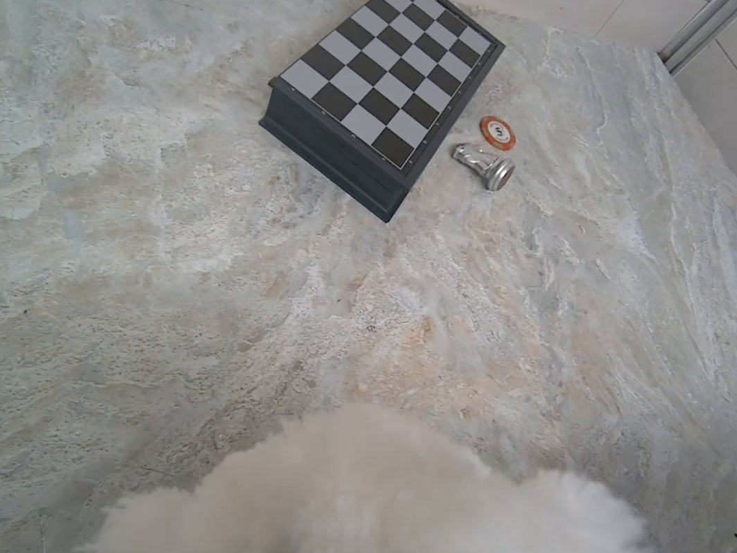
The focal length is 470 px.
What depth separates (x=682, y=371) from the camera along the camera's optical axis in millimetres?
434

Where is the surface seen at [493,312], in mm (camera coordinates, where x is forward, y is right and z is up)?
(374, 97, -28)

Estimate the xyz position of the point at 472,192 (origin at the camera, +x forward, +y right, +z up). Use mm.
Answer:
(431, 91, 69)

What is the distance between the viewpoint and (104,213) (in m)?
0.284

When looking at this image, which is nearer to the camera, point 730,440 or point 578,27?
point 730,440

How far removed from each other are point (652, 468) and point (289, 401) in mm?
289

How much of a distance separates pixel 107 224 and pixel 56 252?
0.033 m

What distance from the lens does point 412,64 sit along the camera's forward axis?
41.8cm

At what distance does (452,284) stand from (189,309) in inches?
7.76

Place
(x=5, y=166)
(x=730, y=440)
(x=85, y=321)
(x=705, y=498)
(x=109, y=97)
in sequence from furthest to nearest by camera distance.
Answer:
1. (x=730, y=440)
2. (x=705, y=498)
3. (x=109, y=97)
4. (x=5, y=166)
5. (x=85, y=321)

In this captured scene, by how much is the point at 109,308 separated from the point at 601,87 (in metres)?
0.630

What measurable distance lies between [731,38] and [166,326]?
2.837ft

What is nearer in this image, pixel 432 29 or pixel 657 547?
pixel 657 547

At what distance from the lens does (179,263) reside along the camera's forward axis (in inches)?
11.34

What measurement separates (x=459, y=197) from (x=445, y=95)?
83 millimetres

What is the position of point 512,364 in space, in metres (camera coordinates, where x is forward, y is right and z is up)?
(0.358, 0.107, -0.064)

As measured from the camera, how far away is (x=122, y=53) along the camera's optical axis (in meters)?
0.347

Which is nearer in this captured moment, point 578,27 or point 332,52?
point 332,52

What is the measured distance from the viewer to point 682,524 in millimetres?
354

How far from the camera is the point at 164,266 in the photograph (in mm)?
283

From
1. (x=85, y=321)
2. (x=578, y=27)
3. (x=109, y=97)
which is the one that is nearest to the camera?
(x=85, y=321)

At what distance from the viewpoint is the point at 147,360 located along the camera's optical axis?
0.833 ft

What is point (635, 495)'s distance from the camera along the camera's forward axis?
0.348 metres
